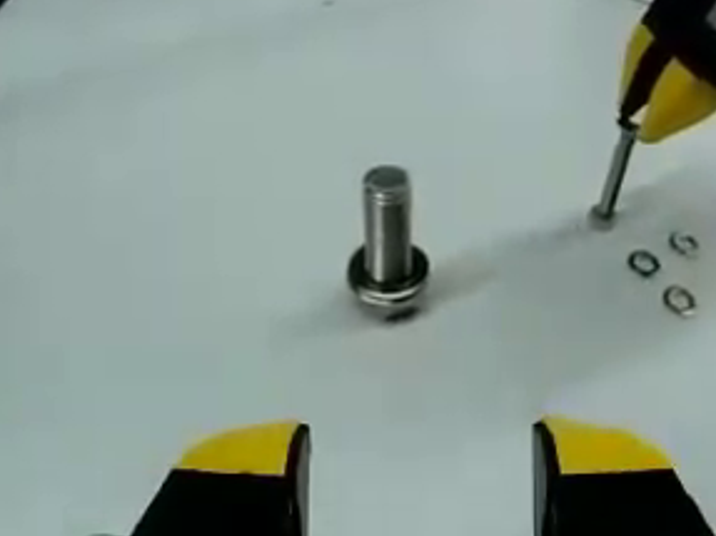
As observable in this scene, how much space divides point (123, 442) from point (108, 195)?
0.577 ft

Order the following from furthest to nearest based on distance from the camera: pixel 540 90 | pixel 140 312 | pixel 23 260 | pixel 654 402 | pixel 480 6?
pixel 480 6
pixel 540 90
pixel 23 260
pixel 140 312
pixel 654 402

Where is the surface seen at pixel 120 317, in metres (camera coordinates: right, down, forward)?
(-0.118, 0.028, 0.245)

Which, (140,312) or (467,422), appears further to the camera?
(140,312)

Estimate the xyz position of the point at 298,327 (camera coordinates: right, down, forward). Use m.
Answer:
(-0.027, 0.028, 0.240)

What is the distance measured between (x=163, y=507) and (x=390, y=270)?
0.159m

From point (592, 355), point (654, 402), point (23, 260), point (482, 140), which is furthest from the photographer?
point (482, 140)

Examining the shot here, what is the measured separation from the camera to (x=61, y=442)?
197 millimetres

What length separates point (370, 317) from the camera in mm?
242

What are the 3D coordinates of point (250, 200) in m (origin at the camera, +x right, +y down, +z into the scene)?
(-0.063, -0.038, 0.303)

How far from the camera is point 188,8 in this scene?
0.569 meters

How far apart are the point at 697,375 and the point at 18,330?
334 millimetres

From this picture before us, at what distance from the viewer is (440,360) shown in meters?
0.224

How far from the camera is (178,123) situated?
14.55 inches

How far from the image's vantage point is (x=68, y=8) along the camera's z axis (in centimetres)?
63.1

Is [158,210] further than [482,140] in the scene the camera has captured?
No

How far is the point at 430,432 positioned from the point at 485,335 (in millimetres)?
55

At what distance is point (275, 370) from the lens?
22.4 centimetres

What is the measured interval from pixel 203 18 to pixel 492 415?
0.531m

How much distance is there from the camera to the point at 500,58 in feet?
1.421

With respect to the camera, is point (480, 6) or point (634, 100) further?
point (480, 6)

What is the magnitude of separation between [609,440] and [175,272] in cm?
22.5

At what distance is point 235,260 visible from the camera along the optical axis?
0.890ft
